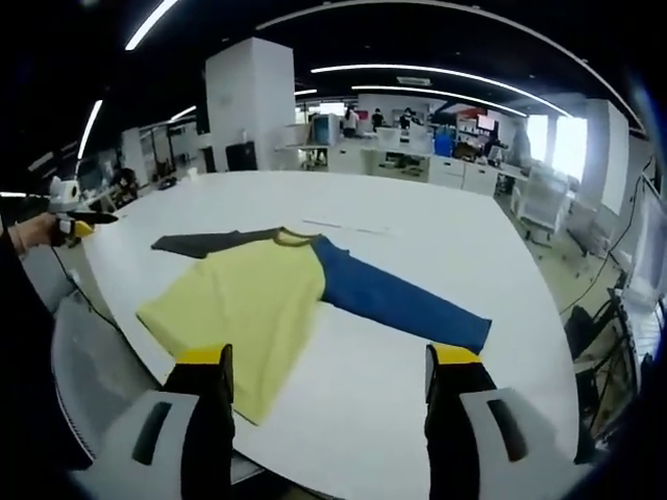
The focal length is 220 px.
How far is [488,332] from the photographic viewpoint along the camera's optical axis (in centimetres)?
28.5

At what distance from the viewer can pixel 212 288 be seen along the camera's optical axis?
1.366 ft

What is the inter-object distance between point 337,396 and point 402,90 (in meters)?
7.12

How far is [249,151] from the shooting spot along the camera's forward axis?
8.749 feet

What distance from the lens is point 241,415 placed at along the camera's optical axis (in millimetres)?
209

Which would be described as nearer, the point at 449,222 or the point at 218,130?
the point at 449,222

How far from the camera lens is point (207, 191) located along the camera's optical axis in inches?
43.05

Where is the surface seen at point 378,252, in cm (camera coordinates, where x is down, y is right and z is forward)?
(0.5, 11.8, 51.1)

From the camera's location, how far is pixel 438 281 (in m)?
0.41

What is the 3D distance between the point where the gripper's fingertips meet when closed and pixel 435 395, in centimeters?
6.7

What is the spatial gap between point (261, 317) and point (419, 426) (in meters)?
0.30

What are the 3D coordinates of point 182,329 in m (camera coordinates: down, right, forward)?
(0.144, -0.265, 0.319)

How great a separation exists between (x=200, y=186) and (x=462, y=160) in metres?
2.37

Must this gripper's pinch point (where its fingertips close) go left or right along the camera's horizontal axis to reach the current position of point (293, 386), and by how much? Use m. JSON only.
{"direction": "left", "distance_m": 0.059}

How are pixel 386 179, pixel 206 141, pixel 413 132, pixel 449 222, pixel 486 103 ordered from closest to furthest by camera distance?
pixel 449 222 < pixel 386 179 < pixel 413 132 < pixel 206 141 < pixel 486 103

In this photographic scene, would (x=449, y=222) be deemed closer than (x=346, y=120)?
Yes

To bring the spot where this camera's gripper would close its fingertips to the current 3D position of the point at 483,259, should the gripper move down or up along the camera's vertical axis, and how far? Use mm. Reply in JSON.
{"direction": "up", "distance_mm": 32}

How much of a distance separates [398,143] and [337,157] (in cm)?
73.5

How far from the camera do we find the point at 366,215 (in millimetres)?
692

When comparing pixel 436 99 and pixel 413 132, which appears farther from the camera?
pixel 436 99

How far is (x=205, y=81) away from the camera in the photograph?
2354mm

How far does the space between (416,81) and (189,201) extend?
639.6 centimetres

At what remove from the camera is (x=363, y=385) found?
0.25m

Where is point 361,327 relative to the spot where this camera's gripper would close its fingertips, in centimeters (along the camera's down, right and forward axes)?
(6.7, 4.0, 20.8)

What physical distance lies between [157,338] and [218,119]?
353.0cm

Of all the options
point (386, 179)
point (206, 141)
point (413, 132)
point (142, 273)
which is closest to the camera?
point (142, 273)

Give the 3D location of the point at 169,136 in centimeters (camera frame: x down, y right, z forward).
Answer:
(-328.4, -459.7, 449.6)
